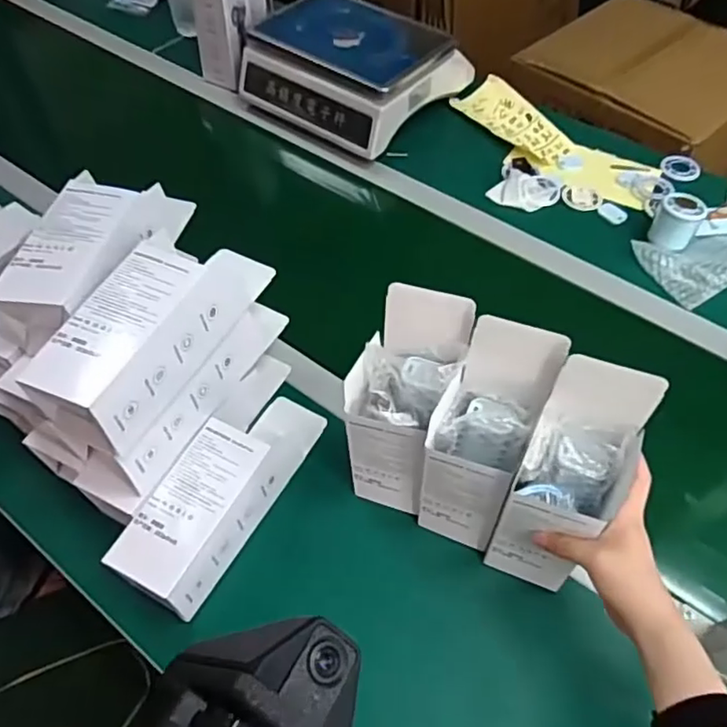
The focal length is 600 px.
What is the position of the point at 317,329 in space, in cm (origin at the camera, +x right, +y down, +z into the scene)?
(-10.6, -7.6, 136.5)

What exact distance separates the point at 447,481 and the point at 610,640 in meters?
0.22

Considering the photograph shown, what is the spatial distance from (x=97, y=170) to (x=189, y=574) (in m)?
1.56

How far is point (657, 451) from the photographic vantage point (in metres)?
0.88

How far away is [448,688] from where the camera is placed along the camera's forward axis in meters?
0.53

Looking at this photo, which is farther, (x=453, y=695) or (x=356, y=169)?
(x=356, y=169)

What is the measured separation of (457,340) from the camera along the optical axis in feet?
1.54

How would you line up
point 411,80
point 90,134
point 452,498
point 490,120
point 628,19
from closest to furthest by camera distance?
point 452,498, point 411,80, point 490,120, point 628,19, point 90,134

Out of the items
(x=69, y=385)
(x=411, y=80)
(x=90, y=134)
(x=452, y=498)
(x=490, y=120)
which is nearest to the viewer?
(x=69, y=385)

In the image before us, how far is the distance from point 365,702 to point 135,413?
33.1cm

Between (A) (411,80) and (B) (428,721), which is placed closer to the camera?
(B) (428,721)

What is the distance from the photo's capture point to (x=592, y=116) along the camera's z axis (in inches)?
42.96

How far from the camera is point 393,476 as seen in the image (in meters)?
0.55

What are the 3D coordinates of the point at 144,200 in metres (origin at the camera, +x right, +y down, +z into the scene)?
(-0.214, -0.159, 0.589)

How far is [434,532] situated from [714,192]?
2.272 ft

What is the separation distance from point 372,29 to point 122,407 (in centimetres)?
74.2

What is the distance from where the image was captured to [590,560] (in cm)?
44.1

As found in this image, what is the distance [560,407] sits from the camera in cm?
45.7

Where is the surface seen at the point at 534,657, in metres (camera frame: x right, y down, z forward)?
(0.156, 0.268, 0.533)

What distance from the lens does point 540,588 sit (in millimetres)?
555

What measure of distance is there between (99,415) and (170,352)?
81 mm

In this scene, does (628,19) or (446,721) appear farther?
(628,19)

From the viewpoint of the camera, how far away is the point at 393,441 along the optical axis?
19.98 inches
